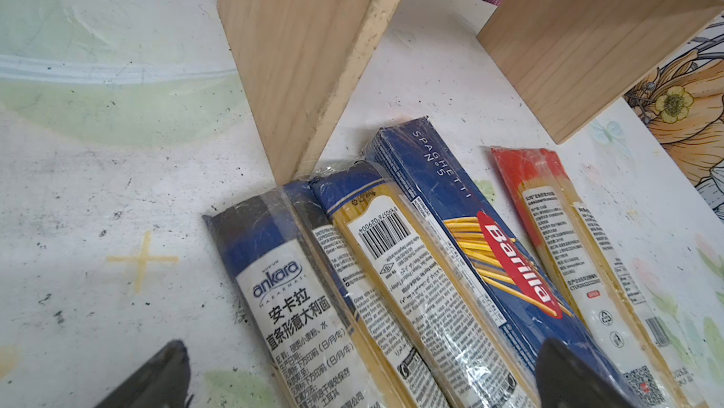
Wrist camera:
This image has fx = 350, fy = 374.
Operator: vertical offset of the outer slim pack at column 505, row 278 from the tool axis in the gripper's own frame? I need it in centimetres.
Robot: Down by 8.9 cm.
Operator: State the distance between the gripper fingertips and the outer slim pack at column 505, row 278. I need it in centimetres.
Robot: Approx. 17.9 cm.
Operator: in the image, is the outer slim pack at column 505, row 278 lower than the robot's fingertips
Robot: No.
